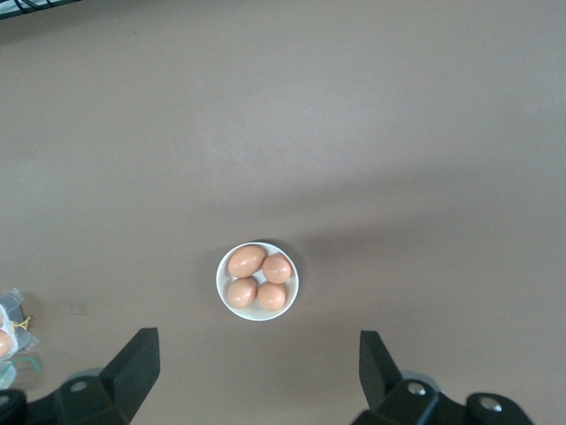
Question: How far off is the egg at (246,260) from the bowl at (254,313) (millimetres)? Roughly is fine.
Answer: Around 82 millimeters

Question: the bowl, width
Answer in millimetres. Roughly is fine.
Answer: Around 121 millimeters

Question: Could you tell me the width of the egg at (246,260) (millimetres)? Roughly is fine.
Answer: Around 40 millimeters

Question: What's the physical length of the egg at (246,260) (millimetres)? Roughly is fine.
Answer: Around 57 millimeters

